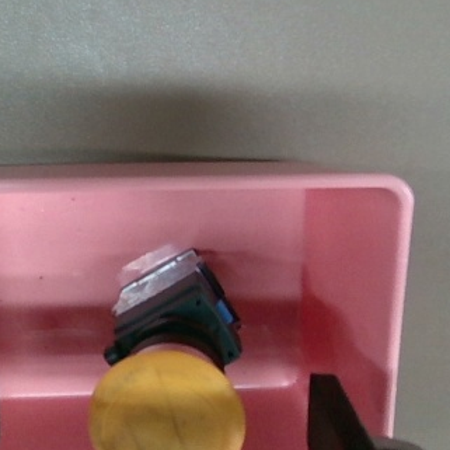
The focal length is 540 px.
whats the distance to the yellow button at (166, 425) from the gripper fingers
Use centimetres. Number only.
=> 3.5
